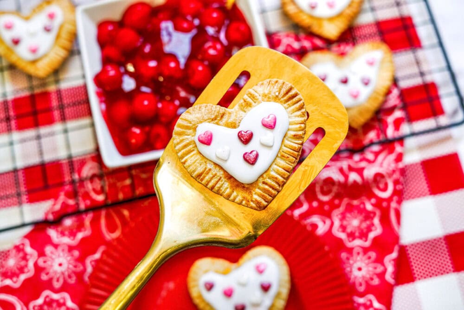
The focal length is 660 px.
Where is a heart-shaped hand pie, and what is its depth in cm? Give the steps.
Position in the image: (245, 143)
Edges: (188, 171), (305, 112)
Apparent size = sqrt((305 - 188)^2 + (171 - 112)^2) = 131 px
True size: about 7.6 cm
Depth = focal length * true size / apparent size = 660 * 7.6 / 131 = 38.3 cm
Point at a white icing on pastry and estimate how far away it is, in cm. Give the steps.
Position in the image: (248, 148)
Edges: (207, 158), (288, 122)
Apparent size = sqrt((288 - 207)^2 + (158 - 122)^2) = 89 px
True size: about 5.2 cm
Depth = focal length * true size / apparent size = 660 * 5.2 / 89 = 38.6 cm
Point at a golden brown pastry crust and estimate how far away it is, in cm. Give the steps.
Position in the image: (233, 121)
Edges: (189, 173), (305, 111)
Apparent size = sqrt((305 - 189)^2 + (173 - 111)^2) = 132 px
True size: about 7.7 cm
Depth = focal length * true size / apparent size = 660 * 7.7 / 132 = 38.5 cm
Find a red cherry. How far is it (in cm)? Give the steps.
Position in the image: (144, 106)
Edges: (142, 122), (146, 92)
Apparent size = sqrt((146 - 142)^2 + (122 - 92)^2) = 30 px
True size: about 2.0 cm
Depth = focal length * true size / apparent size = 660 * 2.0 / 30 = 44.0 cm
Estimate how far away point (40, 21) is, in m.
0.492
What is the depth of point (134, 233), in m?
0.456
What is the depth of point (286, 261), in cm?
45.9
